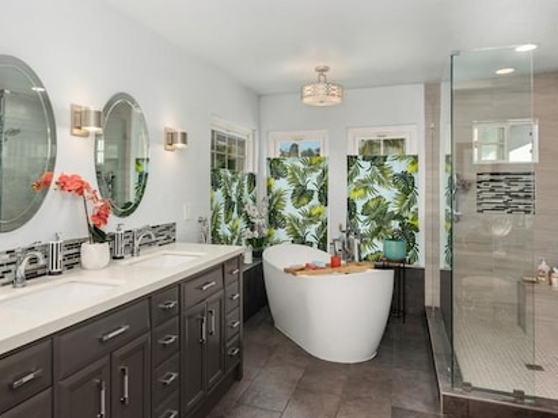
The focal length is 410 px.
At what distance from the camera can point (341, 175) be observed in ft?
15.8

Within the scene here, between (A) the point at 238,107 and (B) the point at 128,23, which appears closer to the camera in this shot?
(B) the point at 128,23

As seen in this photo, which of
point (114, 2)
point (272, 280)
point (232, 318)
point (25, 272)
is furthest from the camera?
point (272, 280)

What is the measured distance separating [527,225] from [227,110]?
2.82m

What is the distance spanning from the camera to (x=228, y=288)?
2.72m

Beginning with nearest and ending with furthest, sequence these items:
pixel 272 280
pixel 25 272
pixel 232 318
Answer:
pixel 25 272 → pixel 232 318 → pixel 272 280

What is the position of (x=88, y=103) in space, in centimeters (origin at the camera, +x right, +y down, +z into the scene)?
(-111, -62, 231)

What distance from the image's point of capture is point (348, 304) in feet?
10.4

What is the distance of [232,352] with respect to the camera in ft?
9.21

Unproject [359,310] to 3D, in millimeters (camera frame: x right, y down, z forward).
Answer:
(606, 771, 3183)

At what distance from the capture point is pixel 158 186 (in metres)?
3.02

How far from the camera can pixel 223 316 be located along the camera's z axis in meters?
2.65

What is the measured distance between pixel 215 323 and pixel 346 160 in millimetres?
2852

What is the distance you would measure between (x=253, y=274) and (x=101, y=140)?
7.49 ft

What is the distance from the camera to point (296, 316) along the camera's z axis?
11.5 ft

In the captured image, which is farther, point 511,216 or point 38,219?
point 511,216

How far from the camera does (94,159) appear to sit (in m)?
2.36

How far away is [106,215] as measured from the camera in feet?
7.33

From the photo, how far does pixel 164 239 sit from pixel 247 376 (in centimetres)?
117

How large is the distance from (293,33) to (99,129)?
1541mm

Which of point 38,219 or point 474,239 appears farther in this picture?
point 474,239

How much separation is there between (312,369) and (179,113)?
7.44 feet

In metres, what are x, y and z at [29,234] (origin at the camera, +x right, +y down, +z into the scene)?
(-1.22, 0.12, 1.94)
